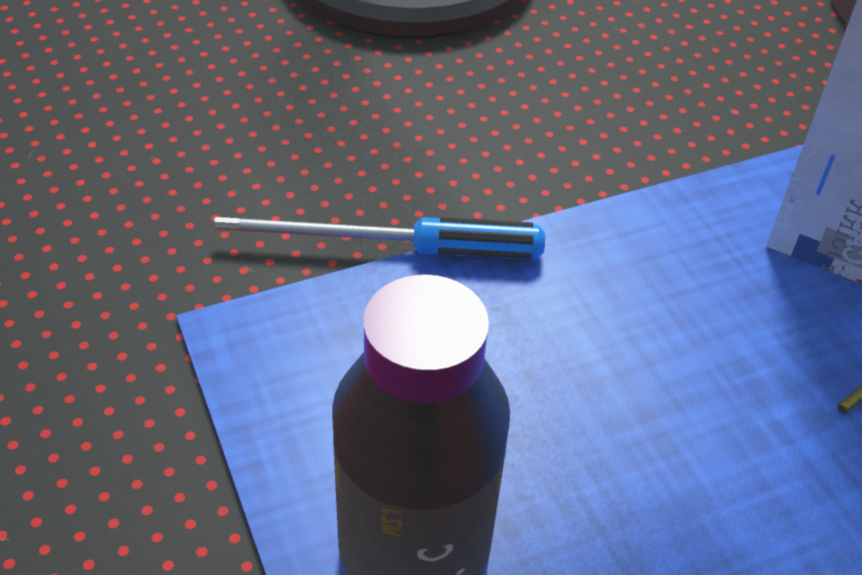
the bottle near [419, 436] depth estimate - 27 cm
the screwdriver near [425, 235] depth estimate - 43 cm
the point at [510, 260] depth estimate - 44 cm
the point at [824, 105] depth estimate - 40 cm
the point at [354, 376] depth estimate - 28 cm
